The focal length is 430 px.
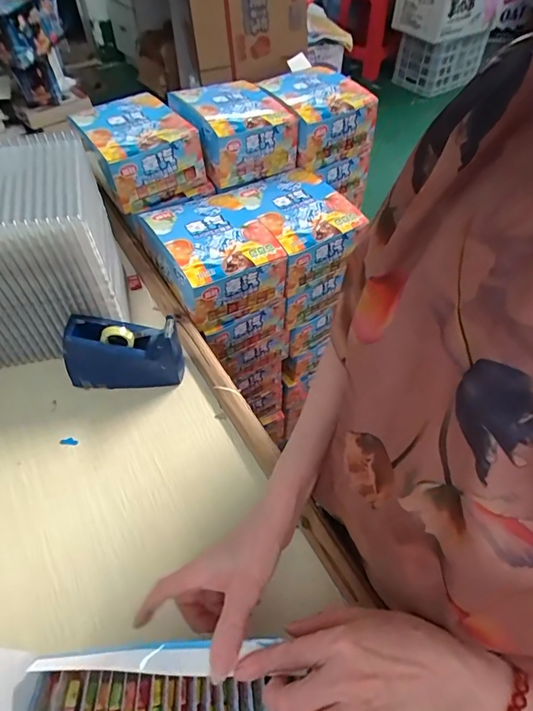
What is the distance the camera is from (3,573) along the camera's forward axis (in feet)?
1.38

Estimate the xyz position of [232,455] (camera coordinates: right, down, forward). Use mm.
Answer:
(-39, 116, 503)

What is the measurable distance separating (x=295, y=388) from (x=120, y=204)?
0.49 m

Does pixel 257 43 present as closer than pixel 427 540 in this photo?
No

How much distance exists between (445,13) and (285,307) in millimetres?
2345

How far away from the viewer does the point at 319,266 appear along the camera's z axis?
683 millimetres

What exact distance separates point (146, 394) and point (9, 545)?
21.3 cm

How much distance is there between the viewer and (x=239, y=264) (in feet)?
1.98

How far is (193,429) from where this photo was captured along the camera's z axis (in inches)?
20.62

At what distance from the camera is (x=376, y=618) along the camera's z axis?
308mm

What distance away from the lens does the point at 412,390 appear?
0.25 m

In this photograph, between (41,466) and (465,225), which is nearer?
(465,225)

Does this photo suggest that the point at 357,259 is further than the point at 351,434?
Yes

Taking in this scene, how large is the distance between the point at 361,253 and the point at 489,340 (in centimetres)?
20.9

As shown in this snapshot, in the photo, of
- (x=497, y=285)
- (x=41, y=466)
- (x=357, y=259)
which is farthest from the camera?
(x=41, y=466)

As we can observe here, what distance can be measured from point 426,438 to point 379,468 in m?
0.06

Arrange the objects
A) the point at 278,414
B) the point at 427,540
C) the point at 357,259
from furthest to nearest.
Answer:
the point at 278,414 → the point at 357,259 → the point at 427,540

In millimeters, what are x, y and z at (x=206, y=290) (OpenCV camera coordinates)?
(-81, -89, 587)

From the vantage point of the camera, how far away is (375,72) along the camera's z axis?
8.036 ft

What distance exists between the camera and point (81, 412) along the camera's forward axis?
1.758 ft

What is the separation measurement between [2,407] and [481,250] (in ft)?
1.80

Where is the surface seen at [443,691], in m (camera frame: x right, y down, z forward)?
(0.115, 0.217, 0.280)

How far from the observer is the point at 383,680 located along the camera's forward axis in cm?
27.6
